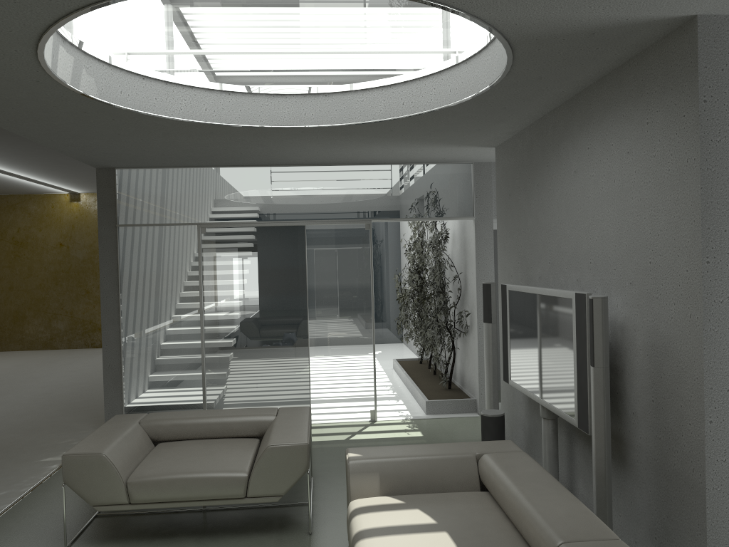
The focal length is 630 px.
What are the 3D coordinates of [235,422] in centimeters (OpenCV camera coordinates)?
(-93, 107, 457)

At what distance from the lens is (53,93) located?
3.68 metres

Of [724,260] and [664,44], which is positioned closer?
[724,260]

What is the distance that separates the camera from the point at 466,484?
346cm

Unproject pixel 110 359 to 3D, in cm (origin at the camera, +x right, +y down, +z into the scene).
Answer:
(-260, 88, 647)

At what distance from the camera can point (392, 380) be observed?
884 centimetres

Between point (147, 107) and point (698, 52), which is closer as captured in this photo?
point (698, 52)

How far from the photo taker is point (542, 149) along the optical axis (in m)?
4.66

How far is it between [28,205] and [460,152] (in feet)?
35.3

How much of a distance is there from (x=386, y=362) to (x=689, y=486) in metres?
7.70

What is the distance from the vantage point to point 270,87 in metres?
4.64

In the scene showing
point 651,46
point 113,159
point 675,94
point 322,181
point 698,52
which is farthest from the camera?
point 322,181

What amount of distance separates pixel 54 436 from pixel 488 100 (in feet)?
17.5

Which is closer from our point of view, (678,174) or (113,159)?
(678,174)

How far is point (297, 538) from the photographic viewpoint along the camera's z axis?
385cm

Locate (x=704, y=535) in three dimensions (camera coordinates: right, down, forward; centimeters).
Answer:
(150, 116, 279)

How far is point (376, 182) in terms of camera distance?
6.63 meters

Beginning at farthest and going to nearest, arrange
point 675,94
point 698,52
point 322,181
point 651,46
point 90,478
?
point 322,181, point 90,478, point 651,46, point 675,94, point 698,52

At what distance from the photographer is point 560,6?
2601 millimetres

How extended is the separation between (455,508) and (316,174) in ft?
13.7

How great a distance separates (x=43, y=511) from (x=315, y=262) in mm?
3291

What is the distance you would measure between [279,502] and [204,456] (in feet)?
2.23

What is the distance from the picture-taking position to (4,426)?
6842 mm
